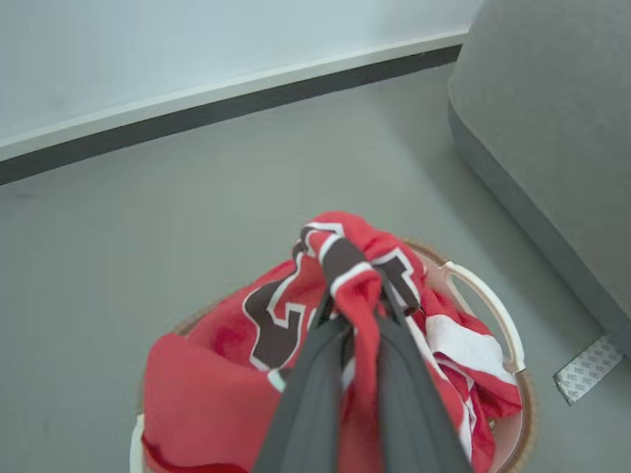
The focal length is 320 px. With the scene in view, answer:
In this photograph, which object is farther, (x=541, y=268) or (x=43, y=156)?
(x=43, y=156)

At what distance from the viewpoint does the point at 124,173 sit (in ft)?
1.761

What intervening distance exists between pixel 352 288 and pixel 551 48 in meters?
0.389

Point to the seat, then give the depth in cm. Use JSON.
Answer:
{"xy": [620, 165], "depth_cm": 27.4}

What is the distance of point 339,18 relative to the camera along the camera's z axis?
0.530m

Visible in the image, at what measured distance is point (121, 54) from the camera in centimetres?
45.5

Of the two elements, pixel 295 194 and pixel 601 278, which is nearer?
pixel 601 278

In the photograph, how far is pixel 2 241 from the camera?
1.568 feet

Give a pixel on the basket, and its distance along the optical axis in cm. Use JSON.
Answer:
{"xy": [493, 305], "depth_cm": 25.4}

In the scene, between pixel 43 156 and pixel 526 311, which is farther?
pixel 43 156

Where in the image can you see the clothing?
(351,253)

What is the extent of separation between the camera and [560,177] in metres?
0.339

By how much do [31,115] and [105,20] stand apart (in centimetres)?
17.1

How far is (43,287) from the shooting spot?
44.8 cm

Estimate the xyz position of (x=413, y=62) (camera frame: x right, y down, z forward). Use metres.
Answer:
(0.203, -0.363, 0.656)

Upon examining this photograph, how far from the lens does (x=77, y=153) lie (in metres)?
0.535

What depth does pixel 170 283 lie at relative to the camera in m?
0.451

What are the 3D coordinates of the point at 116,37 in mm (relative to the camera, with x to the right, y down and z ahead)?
(-253, -254, 435)

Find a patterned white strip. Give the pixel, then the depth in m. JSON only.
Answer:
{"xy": [588, 370], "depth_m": 0.382}

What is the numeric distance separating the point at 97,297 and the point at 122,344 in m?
0.077

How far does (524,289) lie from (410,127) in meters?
0.350
